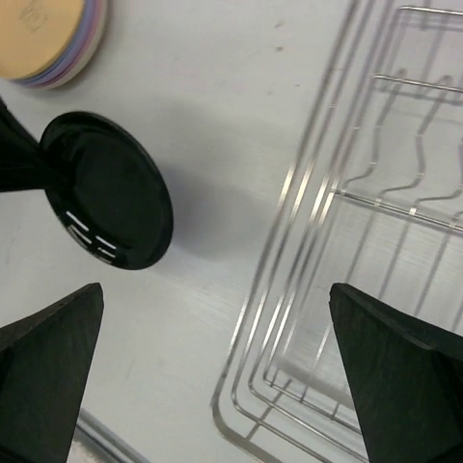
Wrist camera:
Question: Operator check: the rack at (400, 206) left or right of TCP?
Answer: right

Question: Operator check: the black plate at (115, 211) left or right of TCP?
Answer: left

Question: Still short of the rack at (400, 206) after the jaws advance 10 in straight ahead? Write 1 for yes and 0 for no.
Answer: 0

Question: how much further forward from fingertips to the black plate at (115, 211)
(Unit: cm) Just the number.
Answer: 16.8

